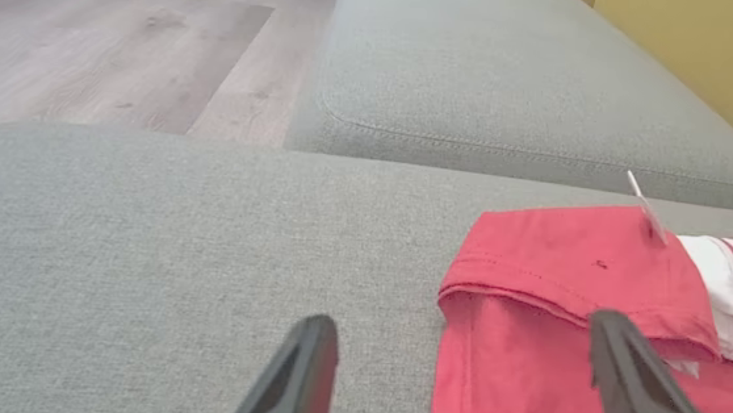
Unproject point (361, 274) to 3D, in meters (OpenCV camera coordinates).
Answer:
(-0.002, 0.035, 0.332)

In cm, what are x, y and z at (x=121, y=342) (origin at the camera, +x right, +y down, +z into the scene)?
(-10.0, 5.7, 27.5)

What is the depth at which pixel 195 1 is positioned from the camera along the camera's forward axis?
2.348 meters

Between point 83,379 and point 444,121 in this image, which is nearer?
point 83,379

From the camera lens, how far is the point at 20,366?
0.261 metres

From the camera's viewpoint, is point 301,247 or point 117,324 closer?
point 117,324

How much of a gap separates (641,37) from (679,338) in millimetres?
1164

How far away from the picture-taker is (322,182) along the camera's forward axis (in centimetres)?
43.6

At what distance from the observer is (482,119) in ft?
2.199

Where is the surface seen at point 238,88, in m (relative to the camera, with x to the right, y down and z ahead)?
(-0.309, -0.286, 1.684)

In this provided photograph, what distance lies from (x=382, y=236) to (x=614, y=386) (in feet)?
0.938

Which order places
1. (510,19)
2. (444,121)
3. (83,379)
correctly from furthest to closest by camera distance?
(510,19) > (444,121) > (83,379)

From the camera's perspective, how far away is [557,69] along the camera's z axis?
80.1cm

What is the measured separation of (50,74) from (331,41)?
963mm

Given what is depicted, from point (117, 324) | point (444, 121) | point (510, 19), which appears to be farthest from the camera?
point (510, 19)

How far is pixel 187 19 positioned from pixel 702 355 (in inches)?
83.16

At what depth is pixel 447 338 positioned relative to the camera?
283 millimetres

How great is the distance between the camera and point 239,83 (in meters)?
1.717

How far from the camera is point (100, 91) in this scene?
153.8 centimetres

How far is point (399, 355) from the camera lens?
0.279 metres

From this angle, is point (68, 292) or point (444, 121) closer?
point (68, 292)

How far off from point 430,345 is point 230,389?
0.088 m

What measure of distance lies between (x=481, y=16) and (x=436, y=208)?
25.70 inches
